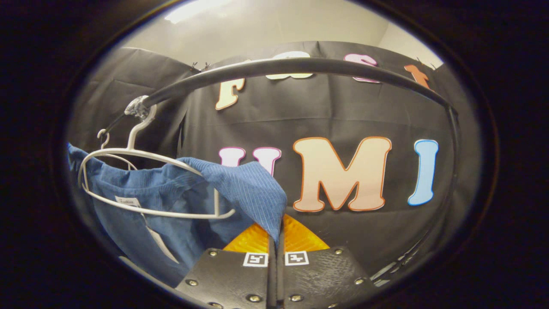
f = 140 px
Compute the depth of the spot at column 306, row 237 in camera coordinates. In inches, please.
3.4 inches
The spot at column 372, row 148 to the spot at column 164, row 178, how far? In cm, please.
54.3 centimetres
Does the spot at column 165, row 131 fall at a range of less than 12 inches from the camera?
no
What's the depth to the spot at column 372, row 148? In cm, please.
38.0 centimetres
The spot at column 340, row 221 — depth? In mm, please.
408 millimetres
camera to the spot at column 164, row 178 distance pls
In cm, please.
13.4 centimetres
